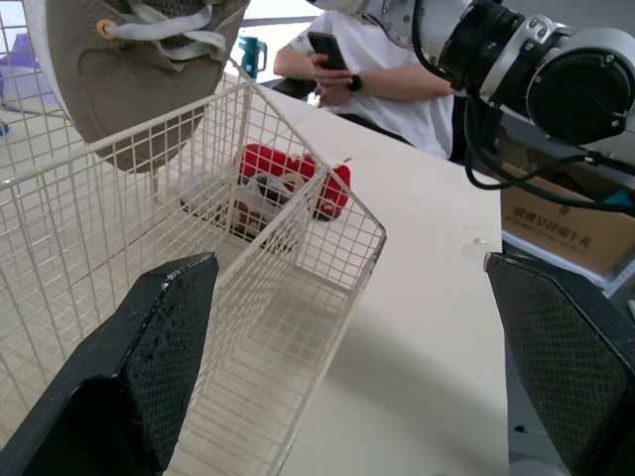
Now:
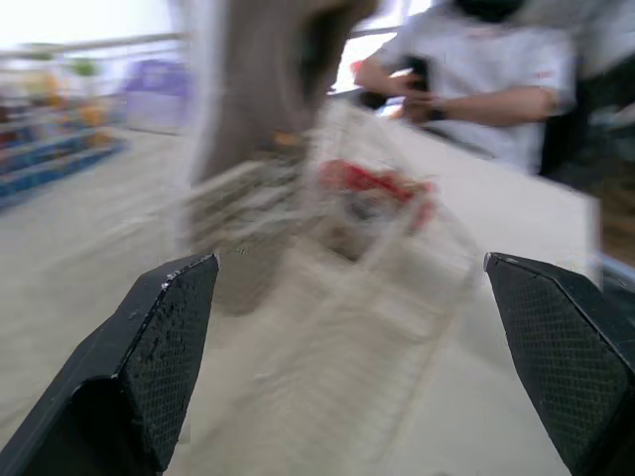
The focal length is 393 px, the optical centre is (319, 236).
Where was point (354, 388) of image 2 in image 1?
[261, 368]
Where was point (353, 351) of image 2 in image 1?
[260, 332]
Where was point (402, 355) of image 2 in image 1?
[310, 332]
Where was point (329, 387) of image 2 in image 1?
[235, 369]
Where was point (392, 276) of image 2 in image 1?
[301, 255]
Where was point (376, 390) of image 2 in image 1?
[283, 368]
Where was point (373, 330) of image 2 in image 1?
[281, 310]
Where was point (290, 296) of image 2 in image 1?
hidden
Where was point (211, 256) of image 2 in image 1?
on the gripper
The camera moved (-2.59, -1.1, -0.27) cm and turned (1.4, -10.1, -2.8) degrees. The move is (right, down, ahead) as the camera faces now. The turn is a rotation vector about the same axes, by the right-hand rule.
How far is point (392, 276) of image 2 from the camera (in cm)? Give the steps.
Same point in image 1: (301, 255)
Lens distortion: small
With the camera's turn undone = (301, 255) rotated by (-1.4, 10.1, 2.8) degrees = (369, 266)
Disparity in x = 369 - 392 = -23 px
Pixels from centre = 369 - 319 = 50 px
Depth = (focal length · move right - pixels from centre · move ahead) / disparity = (393 · (-2.59) - 50 · (-0.27)) / (-23) = (-1017.87 - (-13.5)) / (-23) = -1004.37 / (-23) = 43.7 cm
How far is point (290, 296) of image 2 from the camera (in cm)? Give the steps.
Same point in image 1: hidden, so can't triangulate
Depth by eye ≈ 38.8 cm
